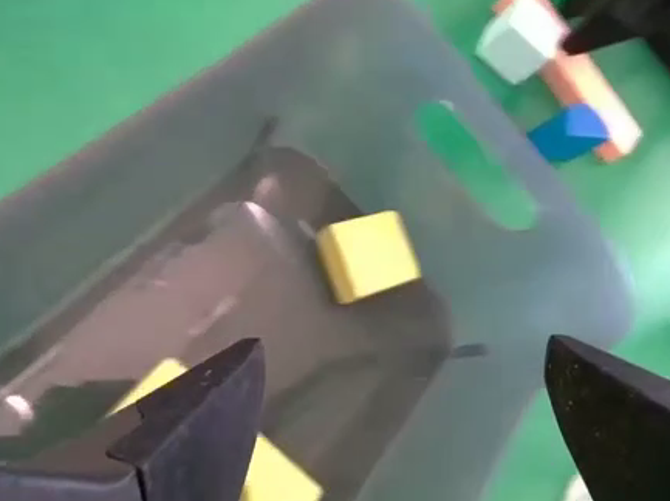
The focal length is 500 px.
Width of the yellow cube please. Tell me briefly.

It measures about 36mm.

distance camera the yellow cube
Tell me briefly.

Close to 198mm.

